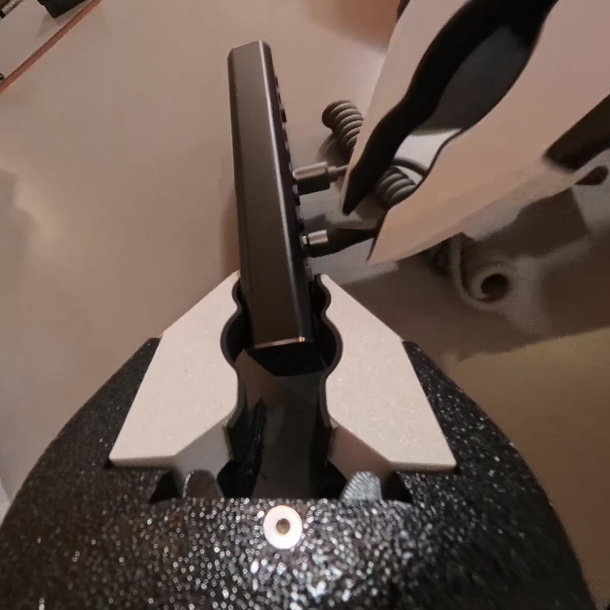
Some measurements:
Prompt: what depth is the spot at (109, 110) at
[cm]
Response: 26.4 centimeters or so.

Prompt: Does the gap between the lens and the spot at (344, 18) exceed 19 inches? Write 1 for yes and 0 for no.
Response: 0

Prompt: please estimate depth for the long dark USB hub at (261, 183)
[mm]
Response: It's roughly 128 millimeters from the lens.

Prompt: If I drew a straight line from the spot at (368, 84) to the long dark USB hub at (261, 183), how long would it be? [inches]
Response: Roughly 5.3 inches in a straight line.

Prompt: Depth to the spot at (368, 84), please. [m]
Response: 0.208 meters from the camera.

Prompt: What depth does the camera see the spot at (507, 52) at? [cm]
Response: It's 11.1 centimeters away.

